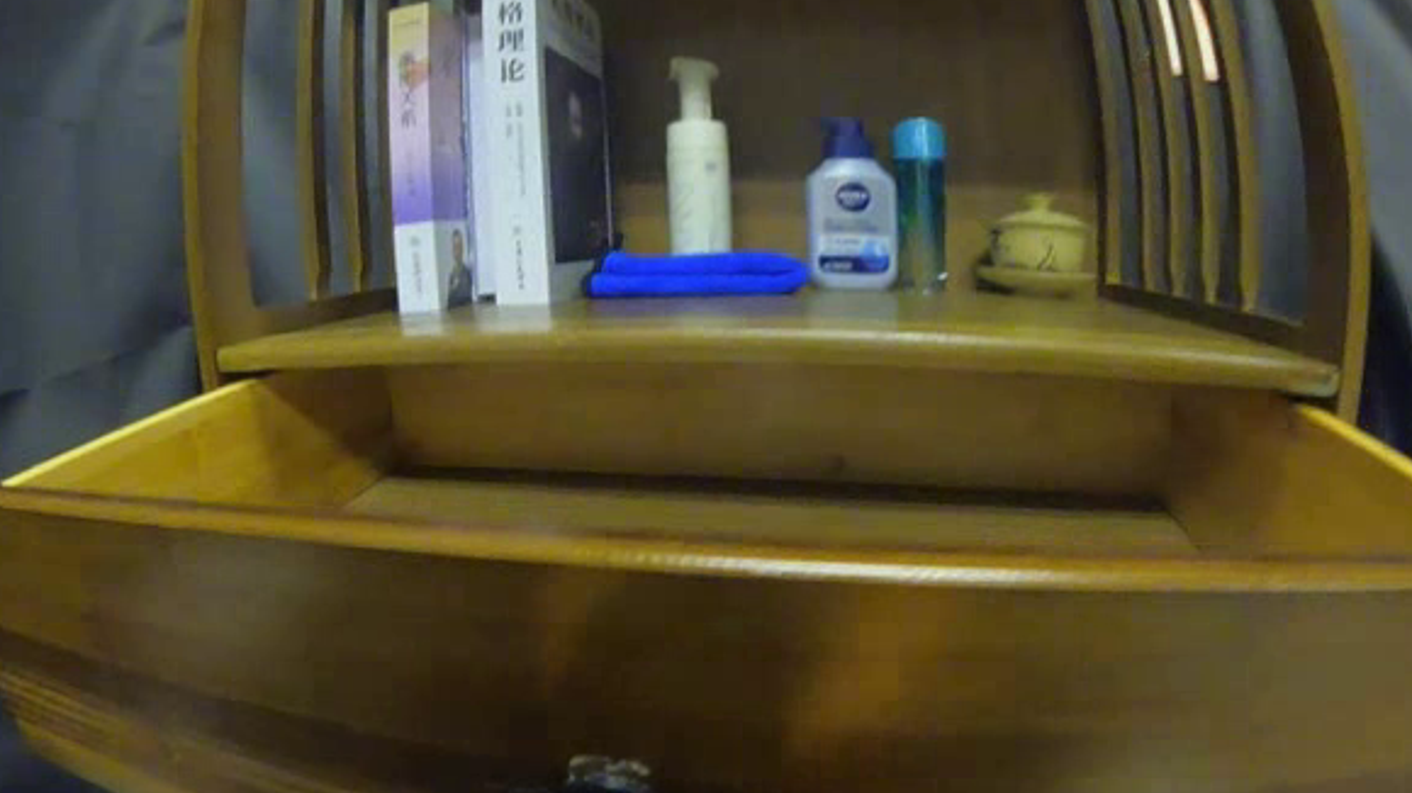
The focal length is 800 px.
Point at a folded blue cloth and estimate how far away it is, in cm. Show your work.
Position in the image: (697, 271)
Edge pixels: (590, 276), (811, 272)
Size in the image = √((811 − 590)² + (276 − 272)²) = 221 px
Actual size ≈ 13.8 cm
Depth = focal length × actual size ÷ size in the image = 800 × 13.8 ÷ 221 = 50.0 cm
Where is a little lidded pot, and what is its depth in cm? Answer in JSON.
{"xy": [1038, 246], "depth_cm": 47.1}
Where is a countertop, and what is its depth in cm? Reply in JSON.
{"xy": [1213, 353], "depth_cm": 26.2}
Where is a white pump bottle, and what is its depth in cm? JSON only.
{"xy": [697, 161], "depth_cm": 49.6}
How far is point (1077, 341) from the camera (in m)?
0.280
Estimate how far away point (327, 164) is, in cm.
45.8
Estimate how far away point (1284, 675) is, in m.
0.118
